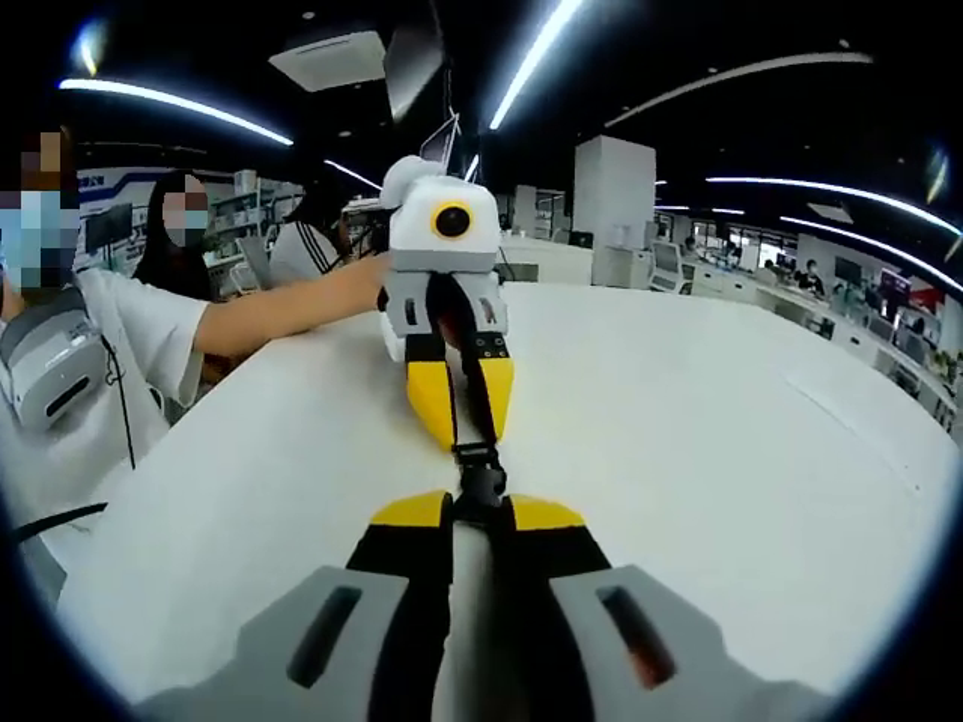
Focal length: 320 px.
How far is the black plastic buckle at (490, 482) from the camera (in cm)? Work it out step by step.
Actual span ~ 2.2 cm
Edge pixels: (461, 484), (507, 482)
Span in the image = sqrt((507 - 461)**2 + (484 - 482)**2) = 46 px
Distance from the camera = focal length * actual span / span in the image = 320 * 2.2 / 46 = 15.3 cm
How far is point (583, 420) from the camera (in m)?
0.214
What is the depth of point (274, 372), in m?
0.246
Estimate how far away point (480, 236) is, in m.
0.192
